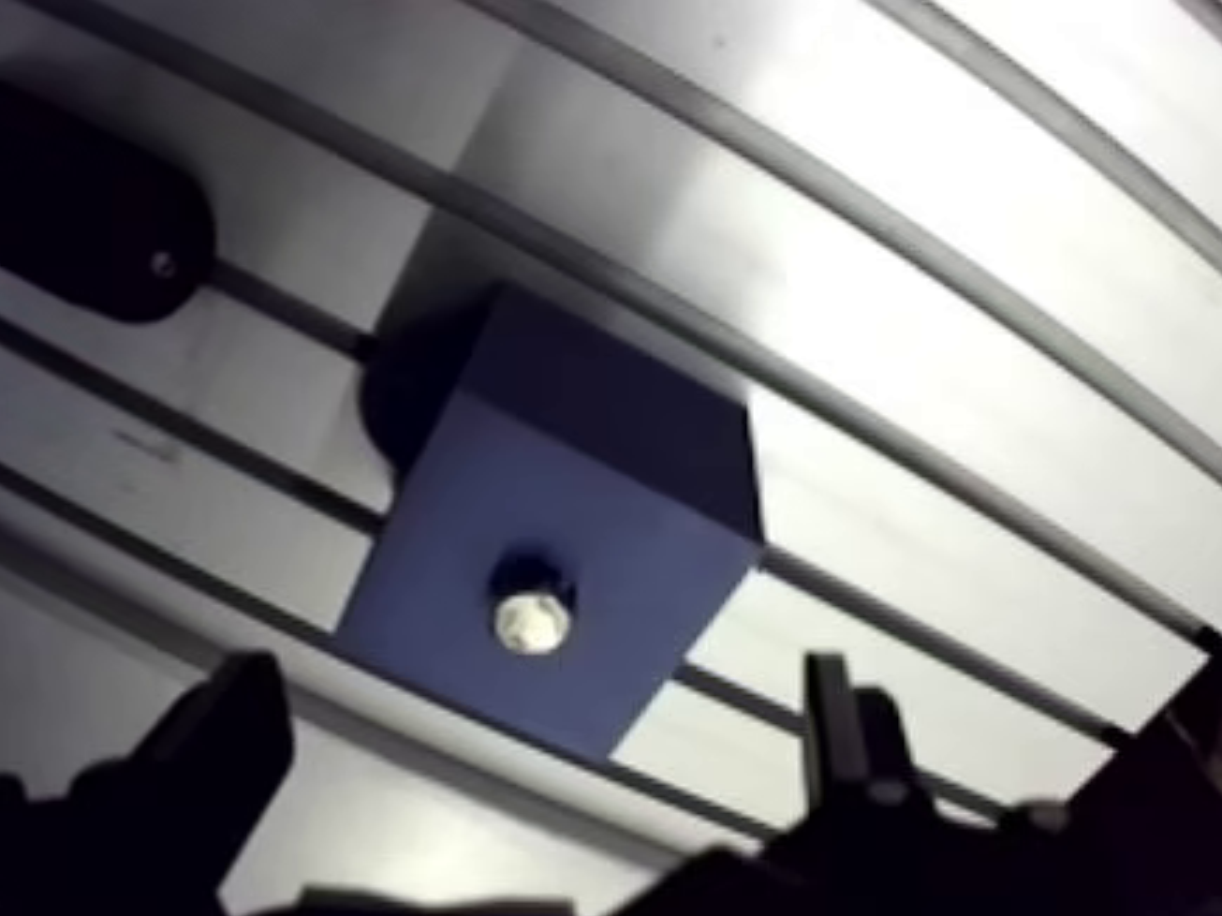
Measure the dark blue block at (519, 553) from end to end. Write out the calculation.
Actual size: about 9.9 cm
Edge pixels: (449, 699), (622, 343)
Size in the image = sqrt((622 - 449)^2 + (699 - 343)^2) = 396 px
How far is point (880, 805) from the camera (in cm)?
11.9
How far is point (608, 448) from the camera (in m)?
0.229
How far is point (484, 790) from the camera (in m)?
0.361
